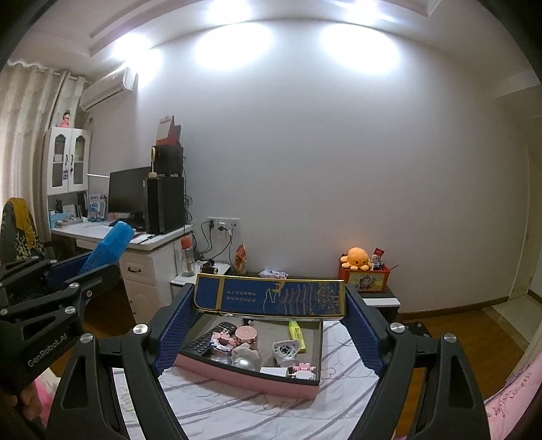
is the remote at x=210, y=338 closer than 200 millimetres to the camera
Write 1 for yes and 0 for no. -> 0
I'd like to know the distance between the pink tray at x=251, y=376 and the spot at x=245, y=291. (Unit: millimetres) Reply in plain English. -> 278 millimetres or so.
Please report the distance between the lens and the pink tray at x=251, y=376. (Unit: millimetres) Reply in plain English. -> About 280 millimetres from the camera.
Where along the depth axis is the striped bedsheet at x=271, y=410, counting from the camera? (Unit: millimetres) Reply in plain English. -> Around 246 millimetres.
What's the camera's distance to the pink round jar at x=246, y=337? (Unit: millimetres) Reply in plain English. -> 367 millimetres from the camera.
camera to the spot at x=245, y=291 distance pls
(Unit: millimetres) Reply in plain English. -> Its depth is about 96 millimetres.
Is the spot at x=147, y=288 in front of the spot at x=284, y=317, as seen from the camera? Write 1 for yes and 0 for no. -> 0
